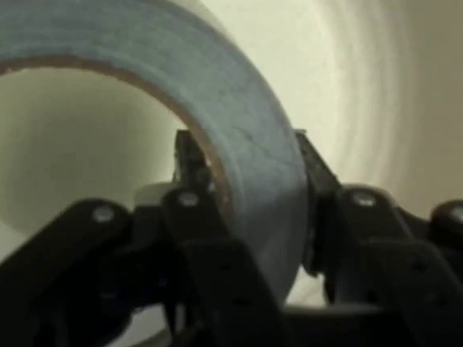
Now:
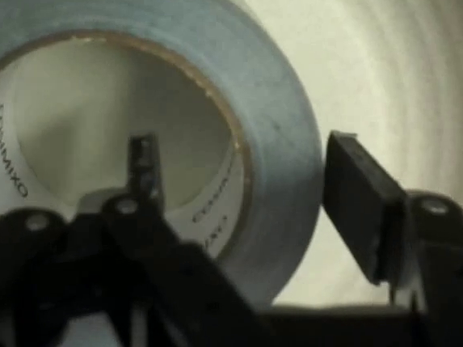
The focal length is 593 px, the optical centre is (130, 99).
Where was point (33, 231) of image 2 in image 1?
on the gripper
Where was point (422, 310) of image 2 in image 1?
on the gripper
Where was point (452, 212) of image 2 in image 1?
on the gripper
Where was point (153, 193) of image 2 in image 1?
on the gripper
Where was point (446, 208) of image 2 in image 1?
on the gripper
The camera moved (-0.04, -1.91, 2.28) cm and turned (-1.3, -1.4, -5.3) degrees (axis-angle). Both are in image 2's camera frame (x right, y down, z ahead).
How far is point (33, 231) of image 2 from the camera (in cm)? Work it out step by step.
Match in image 1: it moves with the camera, so can't triangulate
Depth ≈ 11.4 cm
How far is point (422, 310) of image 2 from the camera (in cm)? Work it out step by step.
Match in image 1: it moves with the camera, so can't triangulate
Depth ≈ 8.8 cm
